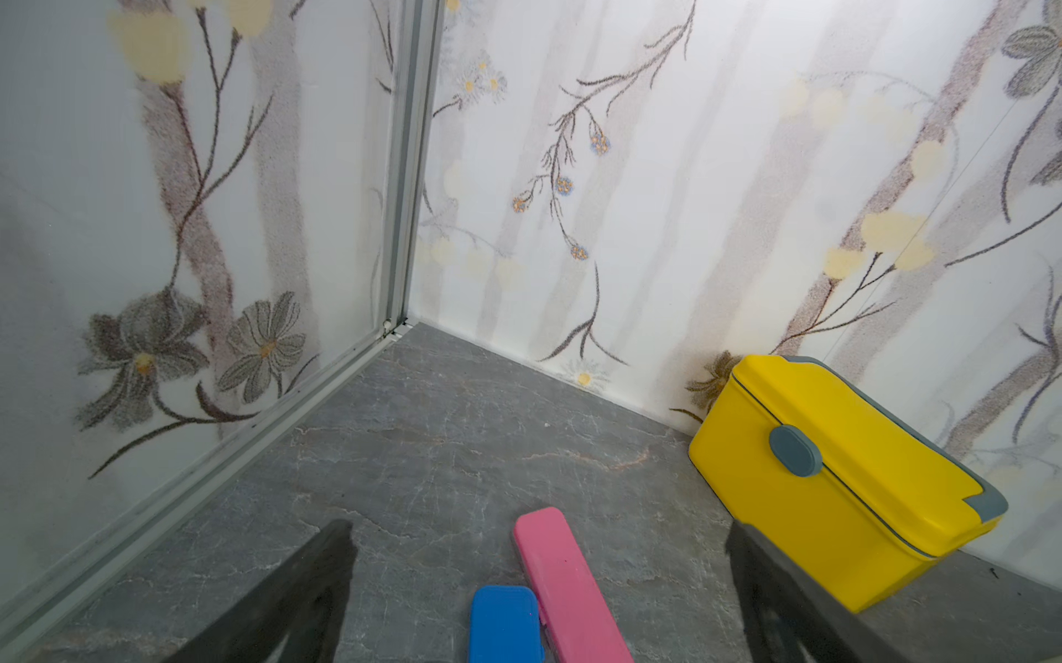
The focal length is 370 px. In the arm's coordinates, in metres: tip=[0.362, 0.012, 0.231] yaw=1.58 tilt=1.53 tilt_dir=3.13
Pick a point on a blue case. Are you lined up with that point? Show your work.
Blue case: pixel (503, 633)
Spot straight below the gripper: below the image
Gap right in the image ≈ 0.040 m
Gap up in the image ≈ 0.066 m
Image right, in the arm's axes = (cos(yaw), sin(yaw)) = (cos(1.58), sin(1.58)) = (-0.009, 1.000)
Image up, in the arm's axes = (-sin(yaw), cos(yaw)) = (-1.000, -0.009)
Move = gap right * image right + gap up * image up = 0.040 * (-0.009, 1.000) + 0.066 * (-1.000, -0.009) = (-0.066, 0.039) m
Goal = tip + move = (0.362, 0.012) + (-0.066, 0.039) = (0.296, 0.051) m
Distance to move = sqrt((-0.066)^2 + 0.039^2) = 0.077 m
Lined up (within 0.02 m)? 0.077 >= 0.02, so no
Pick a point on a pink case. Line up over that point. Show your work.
Pink case: pixel (573, 609)
Spot straight below the gripper: below the image
Gap right in the image ≈ 0.092 m
Gap up in the image ≈ 0.087 m
Image right, in the arm's axes = (cos(yaw), sin(yaw)) = (cos(1.58), sin(1.58)) = (-0.009, 1.000)
Image up, in the arm's axes = (-sin(yaw), cos(yaw)) = (-1.000, -0.009)
Move = gap right * image right + gap up * image up = 0.092 * (-0.009, 1.000) + 0.087 * (-1.000, -0.009) = (-0.088, 0.091) m
Goal = tip + move = (0.362, 0.012) + (-0.088, 0.091) = (0.274, 0.103) m
Distance to move = sqrt((-0.088)^2 + 0.091^2) = 0.127 m
Lined up already (within 0.02 m)? 0.127 >= 0.02, so no
